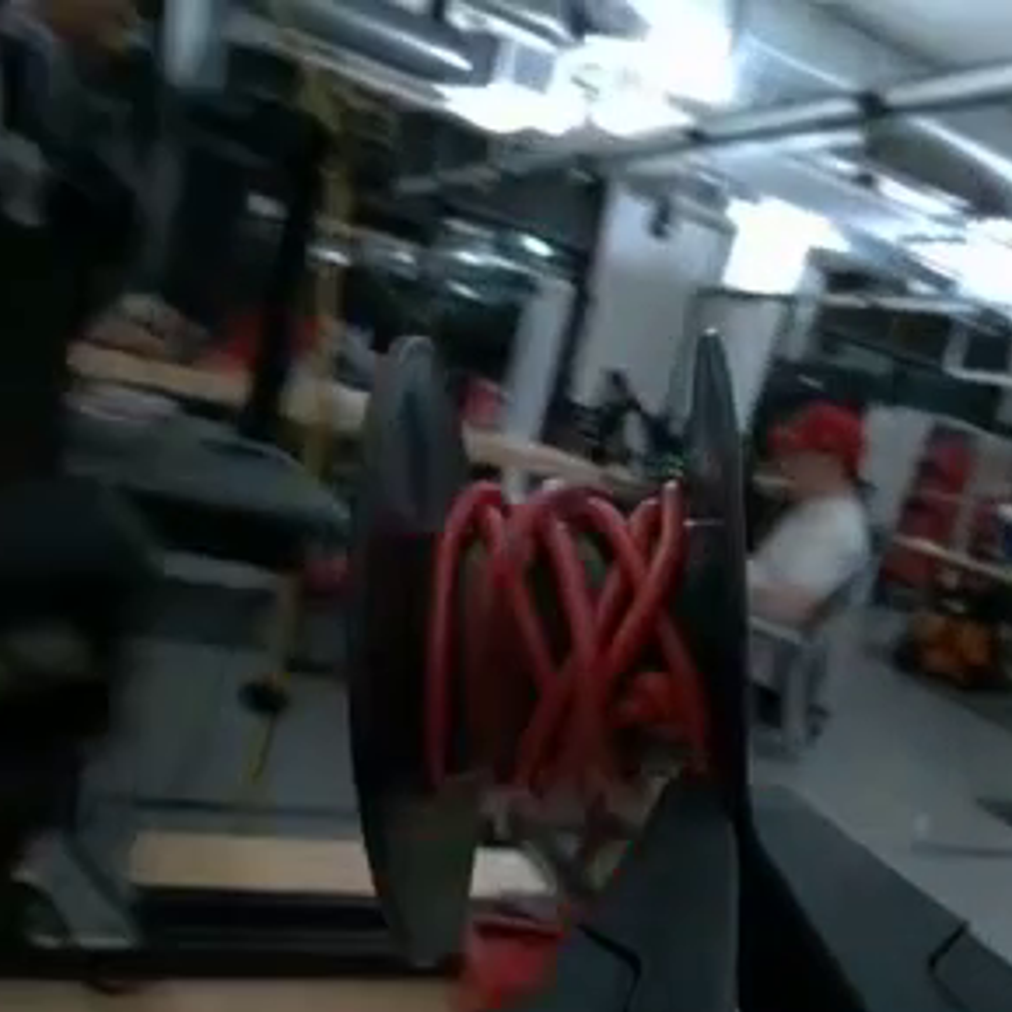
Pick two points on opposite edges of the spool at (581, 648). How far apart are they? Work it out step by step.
Actual size ≈ 3.8 cm
Endpoints: (352, 654), (744, 645)
Size in the image = sqrt((744 - 352)^2 + (654 - 645)^2) = 392 px
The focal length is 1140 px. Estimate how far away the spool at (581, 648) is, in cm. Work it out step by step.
Distance from the camera = focal length * actual size / size in the image = 1140 * 3.8 / 392 = 11.1 cm
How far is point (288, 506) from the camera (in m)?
1.01
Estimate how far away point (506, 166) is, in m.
5.13
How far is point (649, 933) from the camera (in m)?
0.07
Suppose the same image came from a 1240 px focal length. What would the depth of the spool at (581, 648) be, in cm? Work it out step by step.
Distance from the camera = focal length * actual size / size in the image = 1240 * 3.8 / 392 = 12.0 cm
